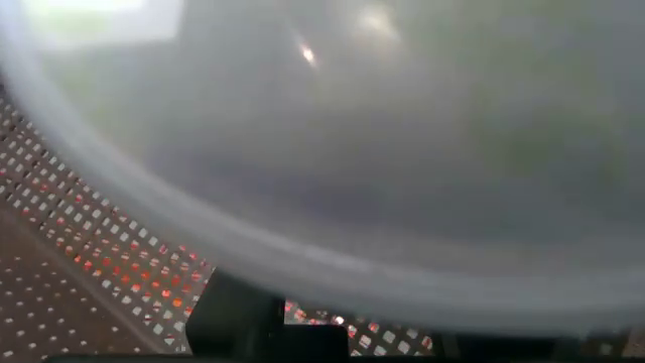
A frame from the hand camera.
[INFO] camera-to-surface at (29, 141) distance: 299 mm.
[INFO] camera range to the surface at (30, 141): 298 mm.
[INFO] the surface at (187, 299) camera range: 237 mm.
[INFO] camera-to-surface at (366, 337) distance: 231 mm.
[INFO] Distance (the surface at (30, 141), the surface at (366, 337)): 332 mm.
